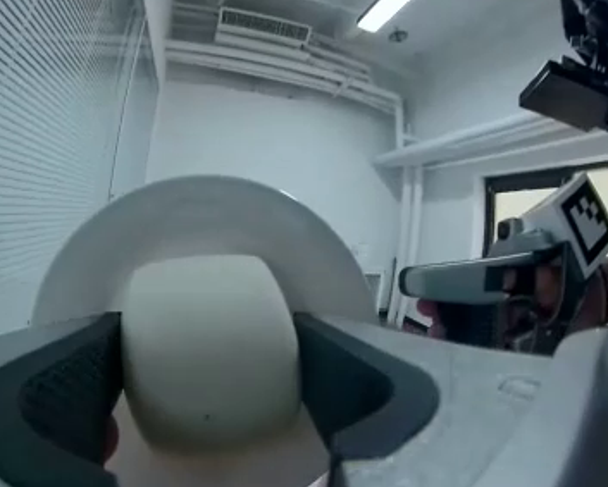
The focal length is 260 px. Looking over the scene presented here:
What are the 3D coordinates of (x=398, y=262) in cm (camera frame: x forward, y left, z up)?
(356.5, -123.4, -26.0)

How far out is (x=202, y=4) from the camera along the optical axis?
182.5cm

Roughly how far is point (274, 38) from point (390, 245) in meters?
2.959

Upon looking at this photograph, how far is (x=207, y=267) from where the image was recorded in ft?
0.289

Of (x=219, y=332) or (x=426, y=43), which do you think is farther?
(x=426, y=43)

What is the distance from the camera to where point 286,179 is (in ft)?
9.700

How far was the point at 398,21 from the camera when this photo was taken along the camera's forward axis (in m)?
2.173

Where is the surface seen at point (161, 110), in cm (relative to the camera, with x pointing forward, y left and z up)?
(216.8, 142.5, 137.3)

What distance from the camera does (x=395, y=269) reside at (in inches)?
144.47

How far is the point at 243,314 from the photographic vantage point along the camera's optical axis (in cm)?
8.3

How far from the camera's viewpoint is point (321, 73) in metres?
2.481

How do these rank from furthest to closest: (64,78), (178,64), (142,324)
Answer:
(178,64) > (64,78) > (142,324)

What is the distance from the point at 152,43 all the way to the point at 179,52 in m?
0.715

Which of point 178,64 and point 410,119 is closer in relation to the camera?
point 178,64

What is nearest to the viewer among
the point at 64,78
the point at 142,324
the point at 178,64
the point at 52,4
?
the point at 142,324

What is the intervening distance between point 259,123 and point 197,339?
3.029 metres

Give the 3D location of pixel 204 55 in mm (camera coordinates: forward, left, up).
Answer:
(1995, 875, 1843)

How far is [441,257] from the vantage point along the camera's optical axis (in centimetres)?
322.3

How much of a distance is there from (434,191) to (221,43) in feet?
9.869

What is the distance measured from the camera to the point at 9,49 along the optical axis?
20.3 centimetres

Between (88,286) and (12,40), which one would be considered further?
(12,40)

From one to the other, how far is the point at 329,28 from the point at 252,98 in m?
1.231

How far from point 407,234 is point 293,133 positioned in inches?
75.92
